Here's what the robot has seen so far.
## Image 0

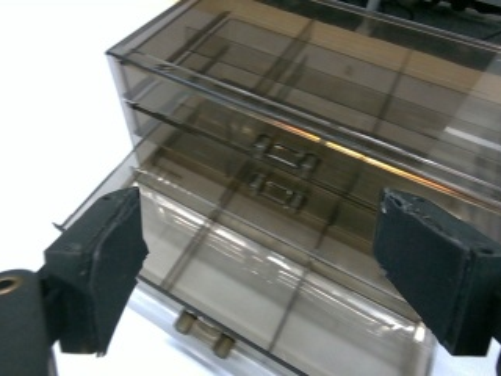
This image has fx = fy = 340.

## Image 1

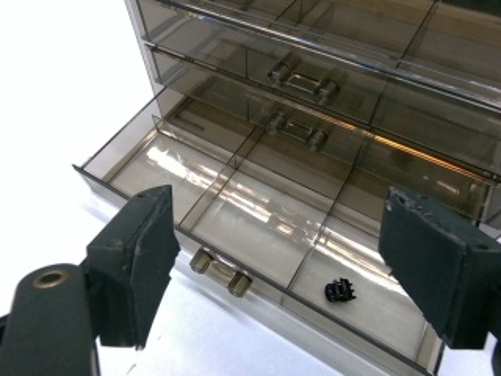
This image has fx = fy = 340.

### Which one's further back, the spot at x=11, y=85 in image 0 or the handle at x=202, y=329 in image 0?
The spot at x=11, y=85 in image 0

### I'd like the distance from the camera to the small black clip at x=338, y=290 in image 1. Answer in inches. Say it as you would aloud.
Seven inches

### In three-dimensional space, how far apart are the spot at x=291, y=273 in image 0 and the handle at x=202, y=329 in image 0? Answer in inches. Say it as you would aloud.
Three inches

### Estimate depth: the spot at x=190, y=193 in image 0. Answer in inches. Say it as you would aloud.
Ten inches

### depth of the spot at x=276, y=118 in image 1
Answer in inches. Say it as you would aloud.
Eight inches

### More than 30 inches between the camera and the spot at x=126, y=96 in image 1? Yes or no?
No

